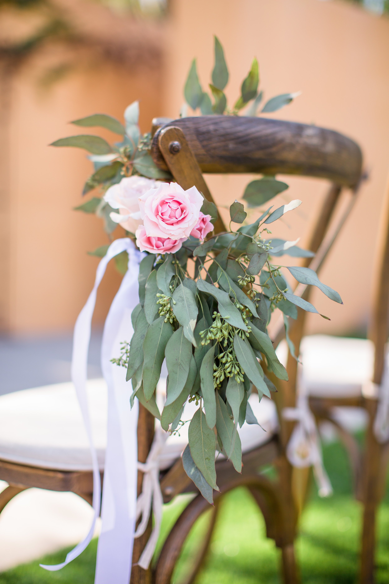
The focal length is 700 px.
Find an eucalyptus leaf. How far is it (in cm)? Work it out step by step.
Location: (154, 354)
Opposite edges: (146, 399), (161, 316)
Apparent size = sqrt((161 - 146)^2 + (399 - 316)^2) = 84 px
Real size ≈ 8.8 cm
Distance from the camera = focal length * real size / apparent size = 700 * 8.8 / 84 = 73.3 cm
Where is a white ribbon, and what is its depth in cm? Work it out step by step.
Location: (150, 496)
Opposite edges: (145, 569), (158, 424)
Apparent size = sqrt((158 - 145)^2 + (569 - 424)^2) = 146 px
Real size ≈ 18.5 cm
Distance from the camera = focal length * real size / apparent size = 700 * 18.5 / 146 = 88.7 cm
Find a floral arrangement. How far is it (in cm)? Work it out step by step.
Location: (197, 279)
Opposite edges: (193, 62), (211, 500)
Apparent size = sqrt((211 - 193)^2 + (500 - 62)^2) = 438 px
Real size ≈ 47.2 cm
Distance from the camera = focal length * real size / apparent size = 700 * 47.2 / 438 = 75.4 cm
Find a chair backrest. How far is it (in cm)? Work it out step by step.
Location: (261, 157)
Opposite edges: (221, 115), (291, 431)
Apparent size = sqrt((291 - 221)^2 + (431 - 115)^2) = 324 px
Real size ≈ 39.4 cm
Distance from the camera = focal length * real size / apparent size = 700 * 39.4 / 324 = 85.1 cm
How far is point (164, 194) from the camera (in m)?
0.747
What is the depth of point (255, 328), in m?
0.737
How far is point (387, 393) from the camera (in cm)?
133.2
